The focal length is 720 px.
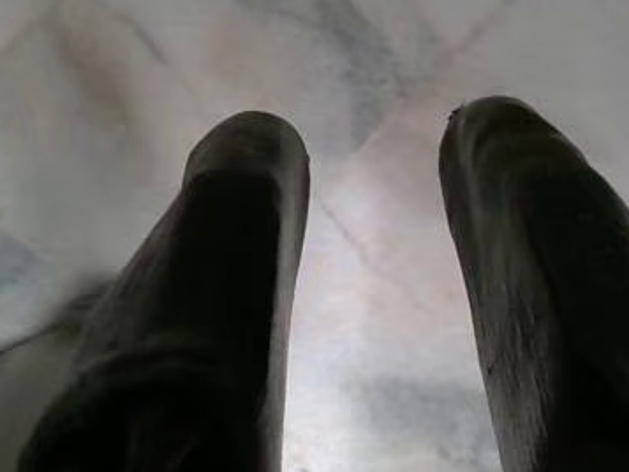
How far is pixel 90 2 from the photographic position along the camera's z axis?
611 millimetres

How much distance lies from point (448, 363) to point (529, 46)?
316 mm

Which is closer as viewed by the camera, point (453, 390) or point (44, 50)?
point (44, 50)

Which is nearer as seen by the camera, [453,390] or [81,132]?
[81,132]

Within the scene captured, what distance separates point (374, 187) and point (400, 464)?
0.27 meters

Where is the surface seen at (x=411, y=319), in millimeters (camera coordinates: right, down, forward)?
(91, 79, 673)

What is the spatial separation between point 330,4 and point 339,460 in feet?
1.39

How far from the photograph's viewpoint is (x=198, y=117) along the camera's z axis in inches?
24.80

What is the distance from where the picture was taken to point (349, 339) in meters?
0.67

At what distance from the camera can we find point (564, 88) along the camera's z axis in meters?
0.68

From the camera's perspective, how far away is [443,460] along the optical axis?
686 millimetres

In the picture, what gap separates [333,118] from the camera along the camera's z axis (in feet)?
2.12

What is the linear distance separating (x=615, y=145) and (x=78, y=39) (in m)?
0.52

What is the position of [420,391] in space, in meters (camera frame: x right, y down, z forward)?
(0.100, 0.148, 0.678)

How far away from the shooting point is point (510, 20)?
0.66m

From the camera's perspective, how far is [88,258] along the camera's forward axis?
0.62 meters

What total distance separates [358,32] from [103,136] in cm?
24.7

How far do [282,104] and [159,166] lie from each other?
12.3cm

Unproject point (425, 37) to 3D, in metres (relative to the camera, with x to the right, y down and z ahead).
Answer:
(0.104, -0.187, 0.652)

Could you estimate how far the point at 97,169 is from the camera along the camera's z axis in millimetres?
621
